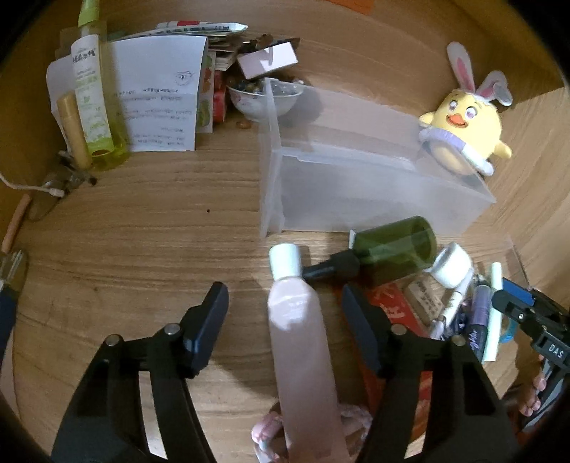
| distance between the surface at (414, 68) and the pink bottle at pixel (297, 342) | 470 mm |
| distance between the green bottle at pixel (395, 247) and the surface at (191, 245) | 142 mm |
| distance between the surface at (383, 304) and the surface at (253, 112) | 264 mm |
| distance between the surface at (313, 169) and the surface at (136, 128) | 217 mm |
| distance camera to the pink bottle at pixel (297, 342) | 104 mm |
